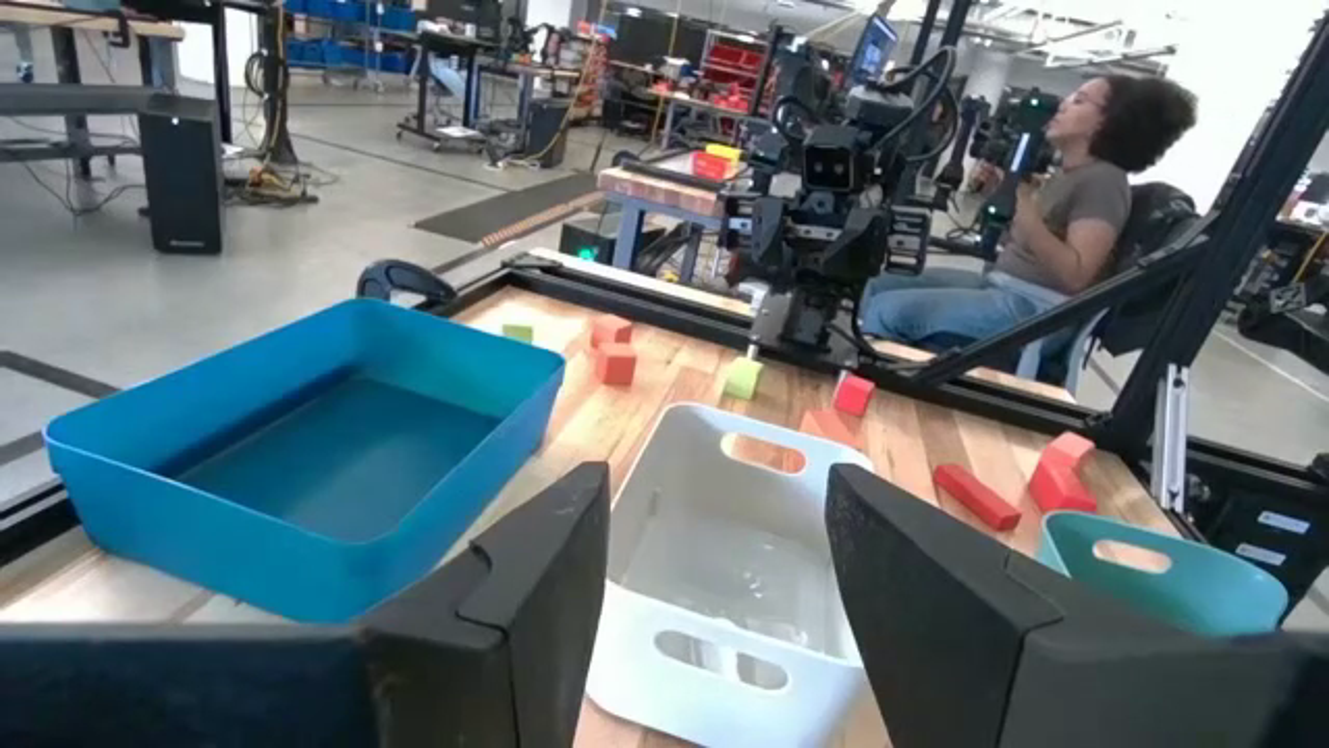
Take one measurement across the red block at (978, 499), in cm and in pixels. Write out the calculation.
Real size ≈ 7.5 cm
Edges: (938, 468), (1014, 526)
Apparent size = √((1014 − 938)² + (526 − 468)²) = 96 px
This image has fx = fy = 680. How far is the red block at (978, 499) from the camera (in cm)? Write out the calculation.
Depth = focal length × real size / apparent size = 680 × 7.5 / 96 = 53.1 cm
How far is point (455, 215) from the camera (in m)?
3.813
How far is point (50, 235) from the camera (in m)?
2.693
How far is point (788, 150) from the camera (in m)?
0.607
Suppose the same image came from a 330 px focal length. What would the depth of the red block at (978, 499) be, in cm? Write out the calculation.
Depth = focal length × real size / apparent size = 330 × 7.5 / 96 = 25.8 cm
